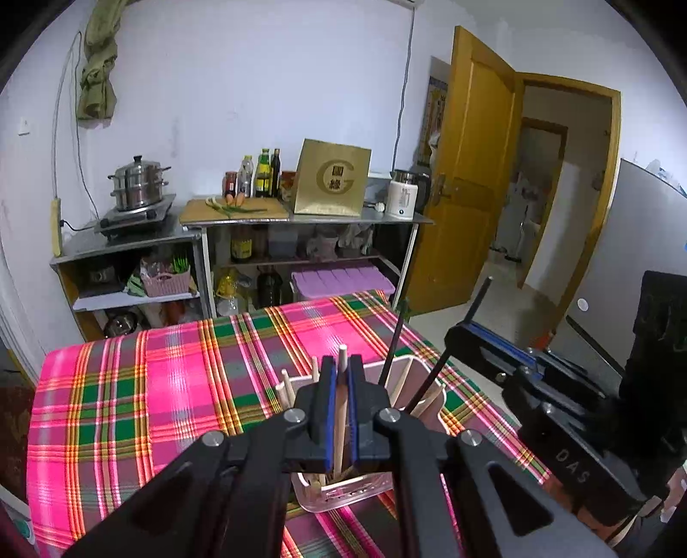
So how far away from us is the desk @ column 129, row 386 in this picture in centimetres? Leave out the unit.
29.7
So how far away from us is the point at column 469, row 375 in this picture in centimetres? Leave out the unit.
138.2
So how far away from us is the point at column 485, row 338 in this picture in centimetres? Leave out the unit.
12.1
